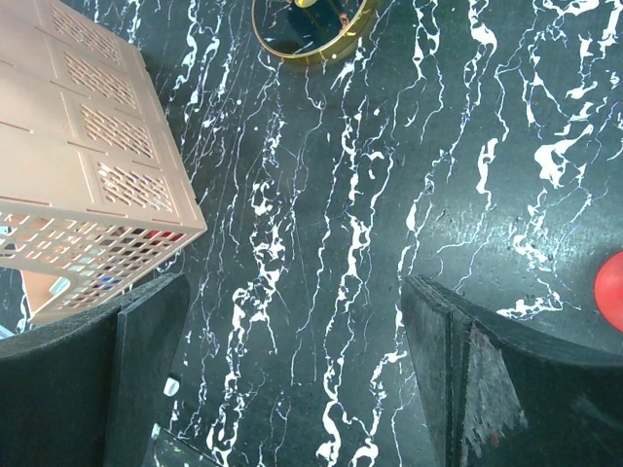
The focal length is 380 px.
The gap from the gripper tips to the red disc at pixel (608, 281) is around 29.1 cm.
